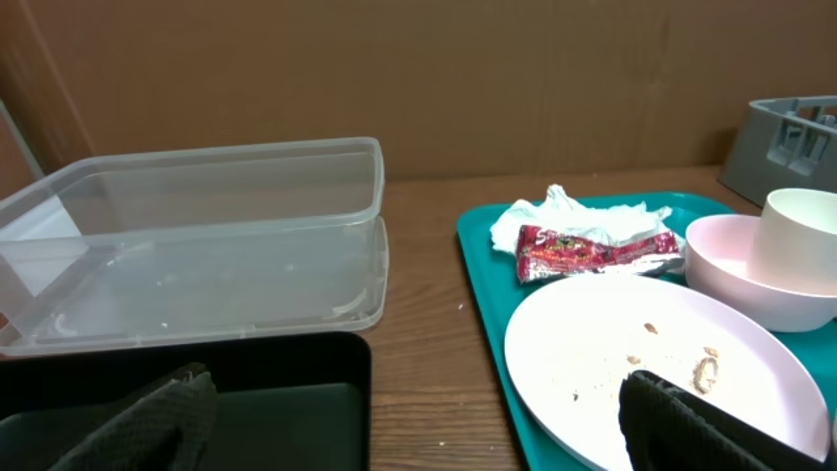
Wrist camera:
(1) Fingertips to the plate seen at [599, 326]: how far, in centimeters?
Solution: Looks like 27.3 cm.
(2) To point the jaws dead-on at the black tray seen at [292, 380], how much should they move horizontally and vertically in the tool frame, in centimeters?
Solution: Move the gripper 9.1 cm left and 15.1 cm down.
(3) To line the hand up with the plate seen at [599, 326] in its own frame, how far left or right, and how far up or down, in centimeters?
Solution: Aligning the claw with the plate seen at [599, 326] in gripper coordinates takes 13.8 cm right and 13.4 cm down.
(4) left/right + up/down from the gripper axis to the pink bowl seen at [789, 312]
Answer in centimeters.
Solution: To line the gripper up with the pink bowl seen at [789, 312] in its own frame, it should move 26.0 cm right and 10.6 cm down.
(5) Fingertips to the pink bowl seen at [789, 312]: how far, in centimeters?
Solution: Looks like 33.1 cm.
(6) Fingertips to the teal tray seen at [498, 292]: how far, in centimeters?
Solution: Looks like 29.5 cm.
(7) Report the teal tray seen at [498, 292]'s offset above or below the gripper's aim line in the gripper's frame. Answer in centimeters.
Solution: In the end effector's frame, the vertical correction needed to align with the teal tray seen at [498, 292] is 14.0 cm down.
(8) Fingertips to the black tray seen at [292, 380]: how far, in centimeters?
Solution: Looks like 23.4 cm.
